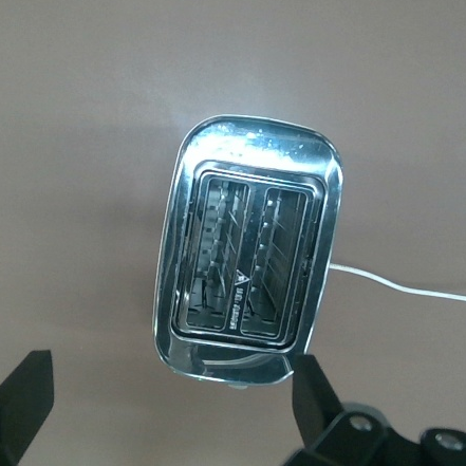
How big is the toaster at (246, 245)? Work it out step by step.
Real span ≈ 24.8 cm
Endpoints: (224, 382), (267, 119)
Apparent span = sqrt((267 - 224)^2 + (382 - 119)^2) = 266 px
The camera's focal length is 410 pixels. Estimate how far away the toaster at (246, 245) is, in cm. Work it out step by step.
Distance = focal length * real span / apparent span = 410 * 24.8 / 266 = 38.2 cm
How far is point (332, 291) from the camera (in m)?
0.57
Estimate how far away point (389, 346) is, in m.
0.58
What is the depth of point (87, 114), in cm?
52.8
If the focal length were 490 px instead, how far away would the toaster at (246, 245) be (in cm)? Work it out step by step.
Distance = focal length * real span / apparent span = 490 * 24.8 / 266 = 45.7 cm
